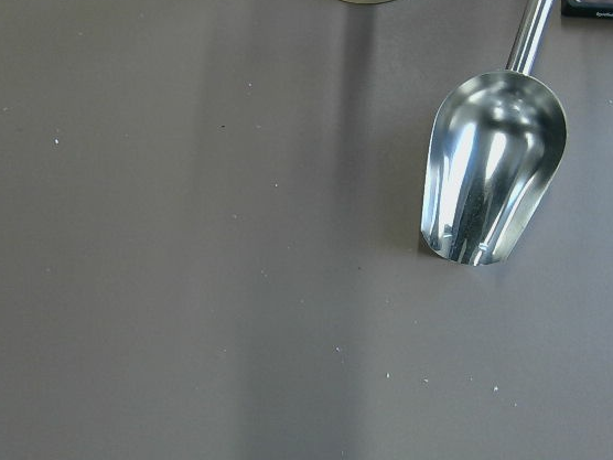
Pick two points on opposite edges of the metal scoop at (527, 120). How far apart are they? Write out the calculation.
Real span ≈ 8.5 cm
Opposite edges: (459, 86), (565, 139)
Span in pixels = √((565 − 459)² + (139 − 86)²) = 119 px
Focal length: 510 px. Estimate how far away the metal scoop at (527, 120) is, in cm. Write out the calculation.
Distance = focal length × real span ÷ span in pixels = 510 × 8.5 ÷ 119 = 36.4 cm
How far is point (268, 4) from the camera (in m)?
0.457
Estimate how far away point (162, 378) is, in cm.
40.2
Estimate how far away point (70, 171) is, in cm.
44.1
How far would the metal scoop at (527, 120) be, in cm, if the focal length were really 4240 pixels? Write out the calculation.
Distance = focal length × real span ÷ span in pixels = 4240 × 8.5 ÷ 119 = 302.9 cm
